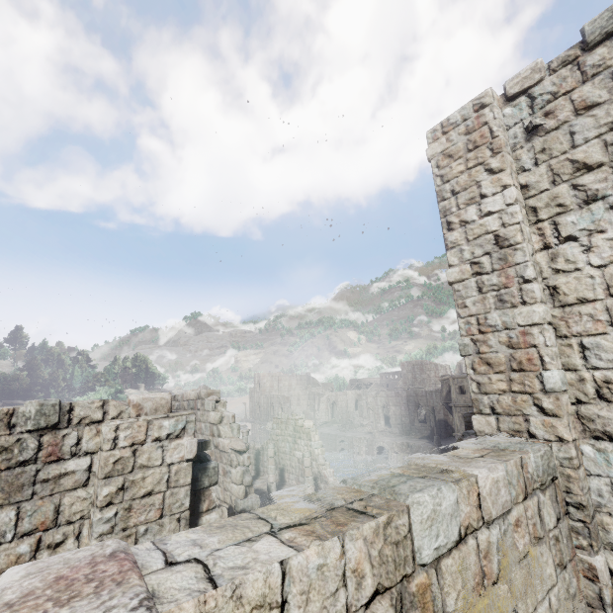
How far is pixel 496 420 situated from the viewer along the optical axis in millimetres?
5079

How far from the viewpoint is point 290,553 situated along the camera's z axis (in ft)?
5.71

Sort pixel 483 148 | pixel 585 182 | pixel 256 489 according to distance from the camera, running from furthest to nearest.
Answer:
pixel 256 489 → pixel 483 148 → pixel 585 182

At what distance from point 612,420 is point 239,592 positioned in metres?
5.25

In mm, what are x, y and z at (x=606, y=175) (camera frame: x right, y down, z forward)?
(4323, -1883, 4552)

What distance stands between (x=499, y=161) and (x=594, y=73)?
1604mm

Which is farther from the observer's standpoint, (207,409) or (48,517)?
(207,409)

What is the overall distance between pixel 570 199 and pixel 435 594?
5.52 meters

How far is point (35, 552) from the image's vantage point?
3966 mm

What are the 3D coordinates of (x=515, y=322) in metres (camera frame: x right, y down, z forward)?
(3.31, 0.26, 4.99)

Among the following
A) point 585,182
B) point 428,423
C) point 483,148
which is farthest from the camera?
point 428,423

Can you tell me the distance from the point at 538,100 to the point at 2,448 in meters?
9.45

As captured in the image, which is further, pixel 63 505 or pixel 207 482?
pixel 207 482

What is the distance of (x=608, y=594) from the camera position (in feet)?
12.9

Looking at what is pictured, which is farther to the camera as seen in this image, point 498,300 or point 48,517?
point 498,300

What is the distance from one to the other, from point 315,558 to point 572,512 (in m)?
4.50

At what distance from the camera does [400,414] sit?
164ft

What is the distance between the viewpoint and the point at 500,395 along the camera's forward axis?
506 cm

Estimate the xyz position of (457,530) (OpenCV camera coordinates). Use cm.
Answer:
(124, 185, 258)

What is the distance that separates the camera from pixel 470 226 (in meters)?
5.71

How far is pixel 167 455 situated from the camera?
491cm

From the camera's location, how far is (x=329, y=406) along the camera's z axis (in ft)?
240

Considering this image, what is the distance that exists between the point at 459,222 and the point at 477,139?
151 cm
